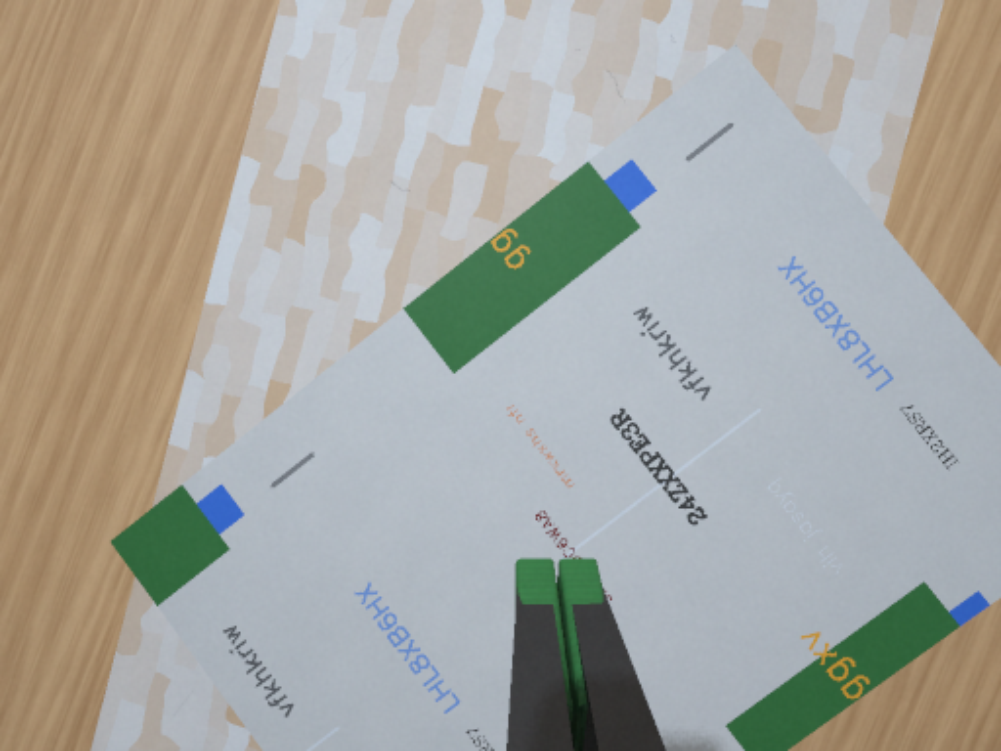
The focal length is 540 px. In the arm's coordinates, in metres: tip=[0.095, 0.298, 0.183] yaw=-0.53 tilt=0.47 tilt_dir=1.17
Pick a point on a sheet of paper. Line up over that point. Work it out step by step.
Sheet of paper: at (628, 429)
Where the gripper would land: (543, 477)
Gap right in the picture ~ 0.030 m
Gap up in the picture ~ 0.018 m
Picture right, in the arm's axes = (cos(yaw), sin(yaw)) = (cos(-0.53), sin(-0.53)) = (0.863, -0.506)
Picture up, in the arm's axes = (-sin(yaw), cos(yaw)) = (0.506, 0.863)
Move = gap right * picture right + gap up * picture up = 0.030 * (0.863, -0.506) + 0.018 * (0.506, 0.863) = (0.035, 0.000) m
Goal = tip + move = (0.095, 0.298) + (0.035, 0.000) = (0.130, 0.298) m
Distance to move = sqrt(0.035**2 + 0.000**2) = 0.035 m
Lined up to begin with (within 0.02 m)? 0.035 >= 0.02, so no
